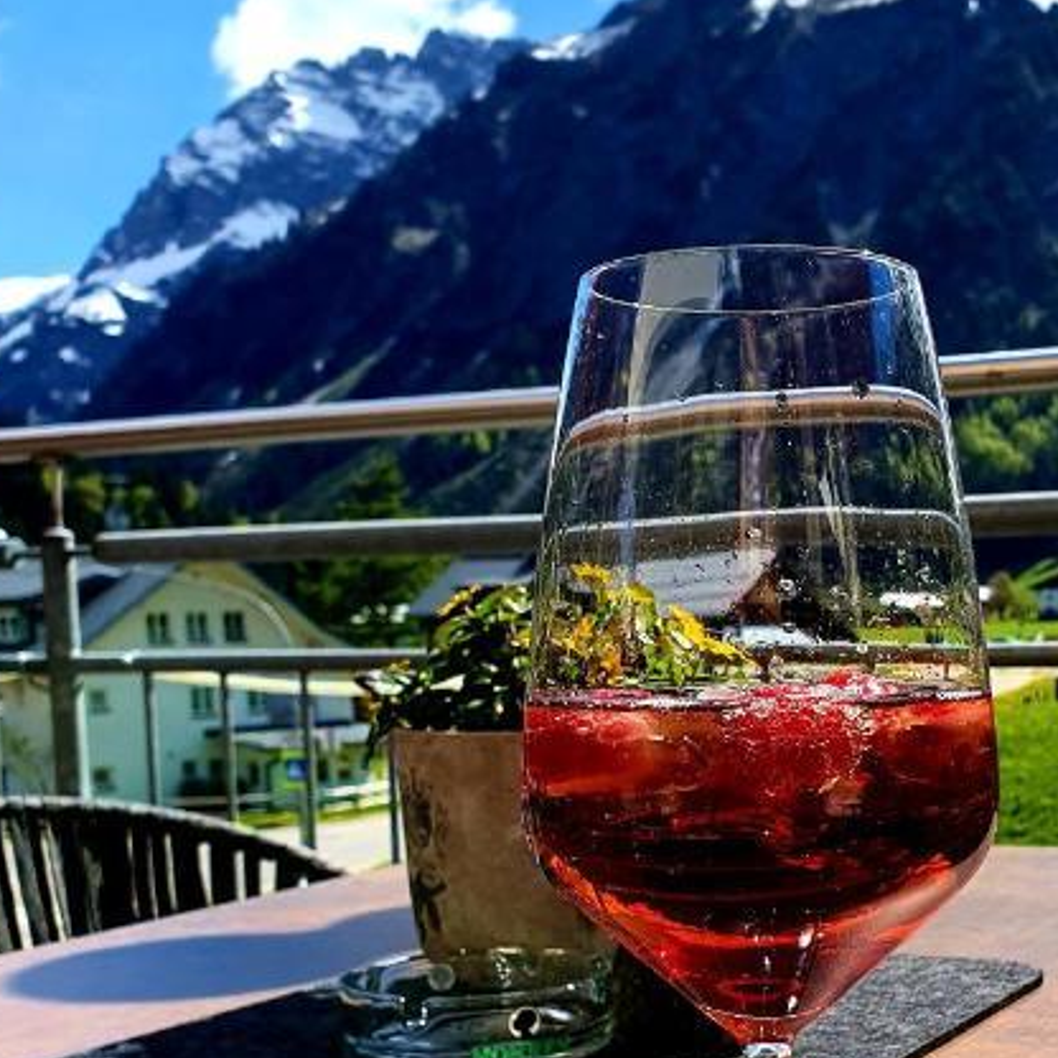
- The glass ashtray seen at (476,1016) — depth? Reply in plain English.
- Approximately 40.9 in.
